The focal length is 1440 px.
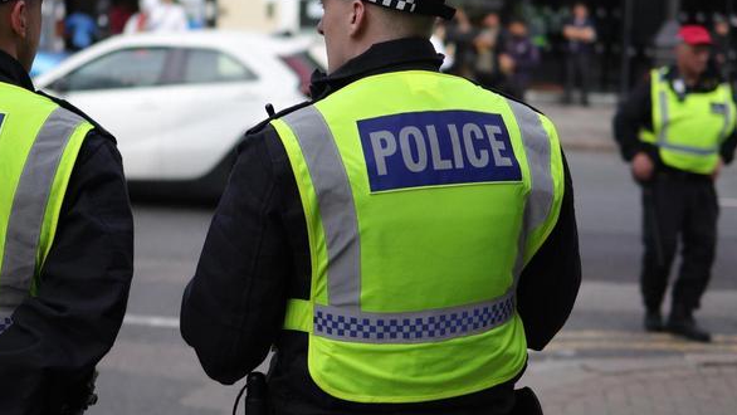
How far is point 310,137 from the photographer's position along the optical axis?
112 inches

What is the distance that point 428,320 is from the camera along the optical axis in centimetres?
289

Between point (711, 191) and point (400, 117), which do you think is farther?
point (711, 191)

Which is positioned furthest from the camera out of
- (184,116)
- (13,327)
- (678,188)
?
(184,116)

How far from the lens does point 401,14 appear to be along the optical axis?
2963mm

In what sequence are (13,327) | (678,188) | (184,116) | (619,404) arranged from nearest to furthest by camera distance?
(13,327) → (619,404) → (678,188) → (184,116)

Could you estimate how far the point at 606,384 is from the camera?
7.33m

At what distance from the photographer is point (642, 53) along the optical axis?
2637 centimetres

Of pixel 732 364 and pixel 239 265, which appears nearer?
pixel 239 265

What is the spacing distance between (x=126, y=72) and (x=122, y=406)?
23.6ft

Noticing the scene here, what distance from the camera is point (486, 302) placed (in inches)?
117

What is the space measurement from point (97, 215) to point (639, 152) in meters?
6.33

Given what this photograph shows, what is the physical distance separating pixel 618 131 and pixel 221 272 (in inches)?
251

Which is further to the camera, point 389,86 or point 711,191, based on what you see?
point 711,191

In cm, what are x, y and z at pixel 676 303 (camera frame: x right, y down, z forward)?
(188, 59, 885)

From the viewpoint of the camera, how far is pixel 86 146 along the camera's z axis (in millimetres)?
2952

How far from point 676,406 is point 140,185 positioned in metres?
7.90

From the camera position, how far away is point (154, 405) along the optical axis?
7.18 metres

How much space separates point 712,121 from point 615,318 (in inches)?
58.8

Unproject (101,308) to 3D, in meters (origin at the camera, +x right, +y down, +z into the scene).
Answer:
(-0.53, 0.20, 2.85)

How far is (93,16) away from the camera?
91.1 ft

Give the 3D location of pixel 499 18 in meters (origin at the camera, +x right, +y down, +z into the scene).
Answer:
(2.41, -3.47, 26.41)

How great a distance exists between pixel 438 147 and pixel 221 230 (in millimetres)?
463
